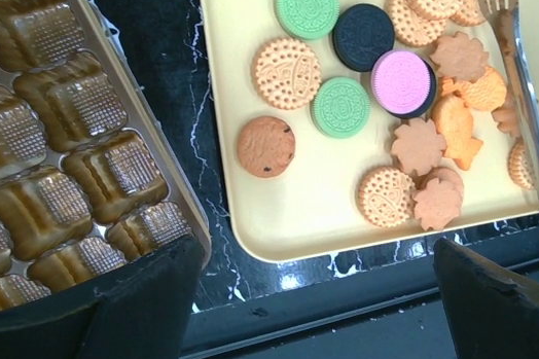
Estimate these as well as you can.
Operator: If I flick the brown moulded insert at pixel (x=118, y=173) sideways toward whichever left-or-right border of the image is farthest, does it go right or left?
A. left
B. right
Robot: B
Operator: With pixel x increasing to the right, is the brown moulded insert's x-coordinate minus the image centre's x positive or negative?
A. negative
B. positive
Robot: A
